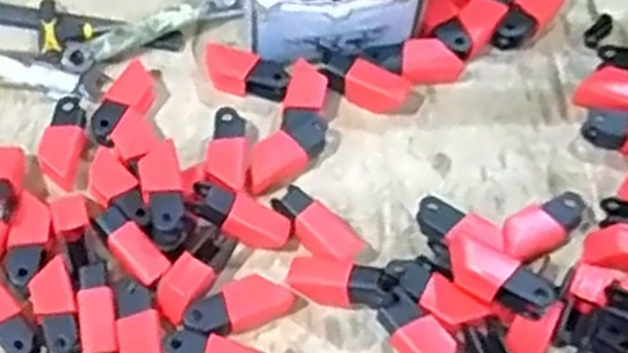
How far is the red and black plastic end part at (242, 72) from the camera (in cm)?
84.7
